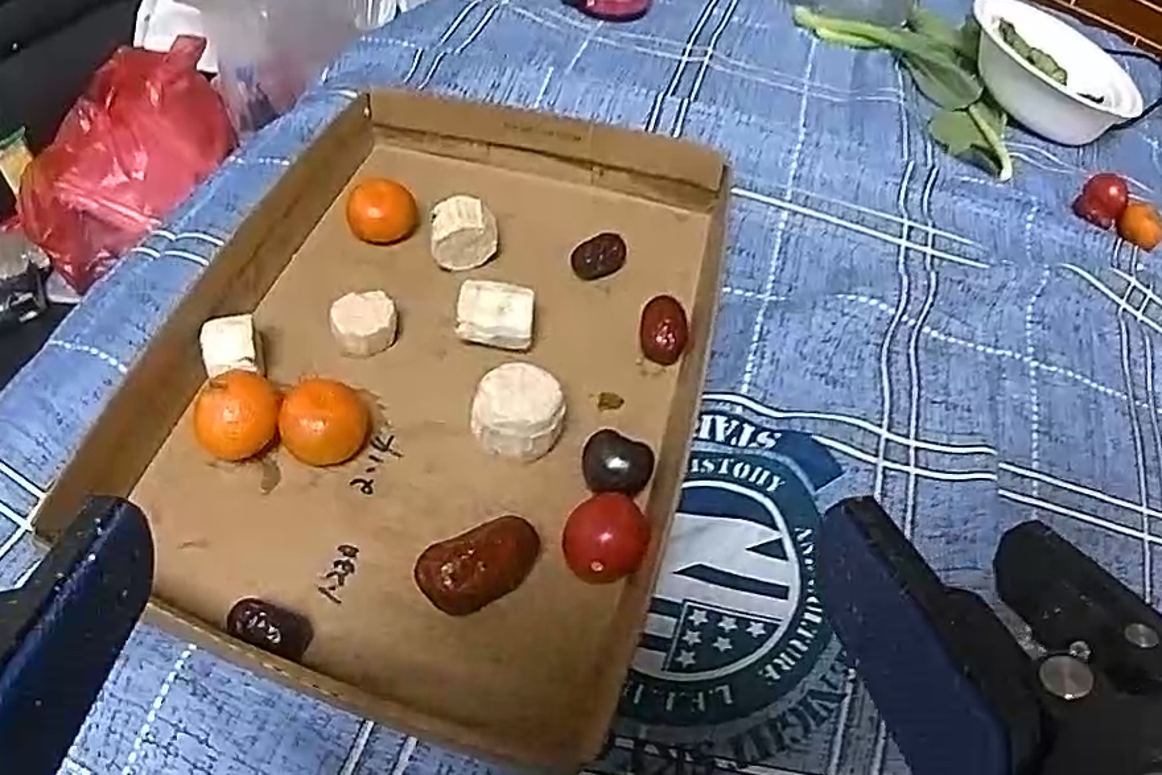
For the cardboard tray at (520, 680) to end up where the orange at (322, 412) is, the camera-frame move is 72mm to the left, 83mm up and 48mm forward.
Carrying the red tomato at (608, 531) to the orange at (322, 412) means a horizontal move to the left in the frame.
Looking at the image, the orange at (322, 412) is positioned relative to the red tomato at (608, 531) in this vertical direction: up.
